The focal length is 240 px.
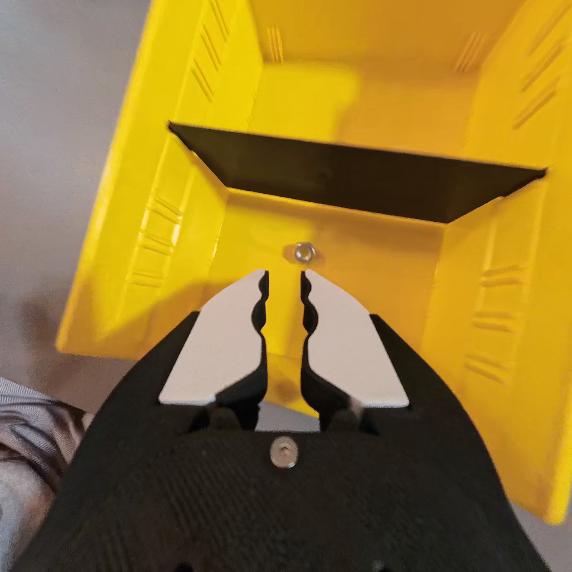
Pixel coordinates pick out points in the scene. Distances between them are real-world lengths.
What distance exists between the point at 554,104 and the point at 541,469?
0.157 metres

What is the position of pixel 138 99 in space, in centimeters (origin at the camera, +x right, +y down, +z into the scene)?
(-7.7, -9.8, 12.6)

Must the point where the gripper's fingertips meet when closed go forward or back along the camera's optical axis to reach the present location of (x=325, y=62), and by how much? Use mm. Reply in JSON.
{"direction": "forward", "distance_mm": 70}

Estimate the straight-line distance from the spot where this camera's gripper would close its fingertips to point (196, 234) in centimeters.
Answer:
8.9

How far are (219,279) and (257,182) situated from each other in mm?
87

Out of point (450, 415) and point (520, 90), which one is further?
point (520, 90)

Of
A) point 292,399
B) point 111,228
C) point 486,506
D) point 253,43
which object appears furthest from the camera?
point 253,43

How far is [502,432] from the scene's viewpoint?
0.102 meters

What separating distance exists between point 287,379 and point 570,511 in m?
0.204

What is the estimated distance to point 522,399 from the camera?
0.317 ft

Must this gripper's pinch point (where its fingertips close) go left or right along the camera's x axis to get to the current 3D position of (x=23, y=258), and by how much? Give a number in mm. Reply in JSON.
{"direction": "left", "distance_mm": 280}

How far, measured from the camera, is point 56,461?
0.312 metres

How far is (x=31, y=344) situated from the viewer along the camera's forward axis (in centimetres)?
24.3

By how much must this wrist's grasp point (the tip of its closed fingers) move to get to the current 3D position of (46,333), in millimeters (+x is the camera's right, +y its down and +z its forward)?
(-241, 55, 96)

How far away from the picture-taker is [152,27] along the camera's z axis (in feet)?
0.413

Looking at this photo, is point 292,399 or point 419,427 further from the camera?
point 292,399

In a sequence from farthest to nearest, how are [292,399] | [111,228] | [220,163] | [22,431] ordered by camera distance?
[22,431]
[220,163]
[292,399]
[111,228]

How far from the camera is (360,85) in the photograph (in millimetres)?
208

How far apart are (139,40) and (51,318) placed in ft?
1.013

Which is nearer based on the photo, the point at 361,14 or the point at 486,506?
the point at 486,506

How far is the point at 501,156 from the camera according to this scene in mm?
144

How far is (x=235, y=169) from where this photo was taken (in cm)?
17.7

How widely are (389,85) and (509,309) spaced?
0.204 m

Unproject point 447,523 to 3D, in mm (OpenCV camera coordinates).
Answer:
(28, 41, 42)

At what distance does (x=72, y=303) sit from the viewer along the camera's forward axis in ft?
0.386

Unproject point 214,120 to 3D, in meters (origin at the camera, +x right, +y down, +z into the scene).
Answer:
(-0.054, -0.125, 0.181)

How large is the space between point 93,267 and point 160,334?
0.070 metres
